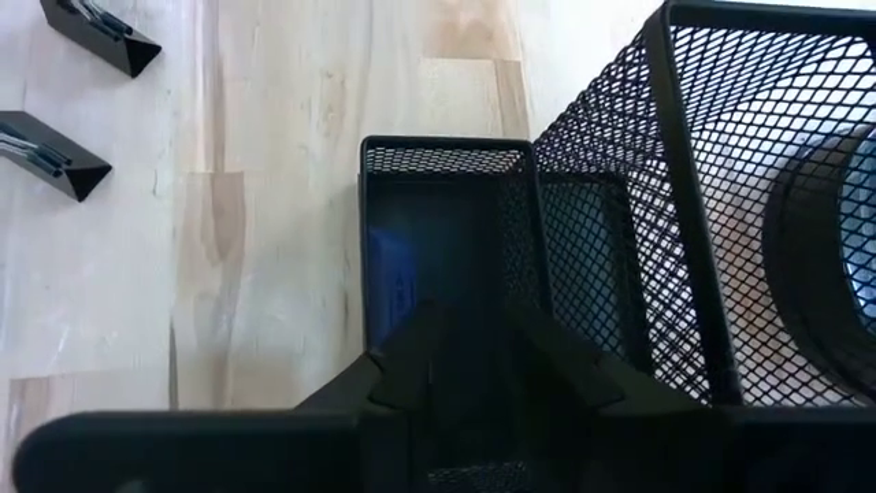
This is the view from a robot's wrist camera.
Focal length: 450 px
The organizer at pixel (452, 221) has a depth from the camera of 16.0 centimetres.
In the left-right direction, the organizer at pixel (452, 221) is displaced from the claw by 0.5 centimetres left.
